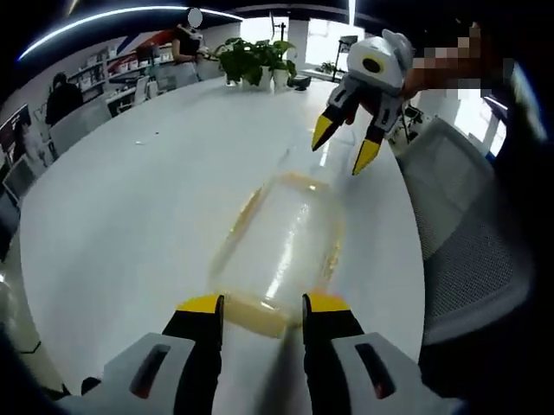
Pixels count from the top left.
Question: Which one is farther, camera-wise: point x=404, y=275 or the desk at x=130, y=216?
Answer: desk at x=130, y=216

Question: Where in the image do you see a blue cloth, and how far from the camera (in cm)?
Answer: no blue cloth in this image

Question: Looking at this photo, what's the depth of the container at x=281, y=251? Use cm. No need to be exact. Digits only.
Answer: 19

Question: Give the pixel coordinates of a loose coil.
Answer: loose coil not found

